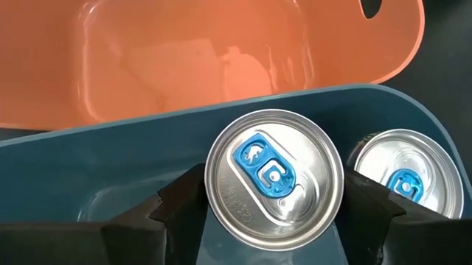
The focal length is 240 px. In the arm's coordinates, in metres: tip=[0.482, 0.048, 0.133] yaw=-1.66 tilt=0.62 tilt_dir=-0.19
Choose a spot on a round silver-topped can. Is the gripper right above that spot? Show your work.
Round silver-topped can: pixel (274, 177)
Going straight down, the gripper lands at: (262, 173)
Offset right in the picture ≈ 0.002 m
Offset up in the picture ≈ -0.003 m
Picture right, in the arm's axes = (cos(yaw), sin(yaw)) = (cos(-1.66), sin(-1.66)) = (-0.089, -0.996)
Picture up, in the arm's axes = (-sin(yaw), cos(yaw)) = (0.996, -0.089)
Move = offset right * picture right + offset up * picture up = 0.002 * (-0.089, -0.996) + (-0.003) * (0.996, -0.089) = (-0.003, -0.002) m
Target = tip + move = (0.482, 0.048) + (-0.003, -0.002) = (0.479, 0.046) m
Length of the move = sqrt((-0.003)^2 + (-0.002)^2) = 0.004 m
Lined up (within 0.02 m)? 0.004 < 0.02, so yes
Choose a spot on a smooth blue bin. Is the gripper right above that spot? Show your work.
Smooth blue bin: pixel (88, 165)
Going straight down, the gripper lands at: (262, 173)
Offset right in the picture ≈ -0.110 m
Offset up in the picture ≈ 0.008 m
Picture right, in the arm's axes = (cos(yaw), sin(yaw)) = (cos(-1.66), sin(-1.66)) = (-0.089, -0.996)
Picture up, in the arm's axes = (-sin(yaw), cos(yaw)) = (0.996, -0.089)
Move = offset right * picture right + offset up * picture up = -0.110 * (-0.089, -0.996) + 0.008 * (0.996, -0.089) = (0.018, 0.109) m
Target = tip + move = (0.482, 0.048) + (0.018, 0.109) = (0.500, 0.157) m
Length of the move = sqrt(0.018^2 + 0.109^2) = 0.110 m
Lined up (within 0.02 m)? 0.110 >= 0.02, so no
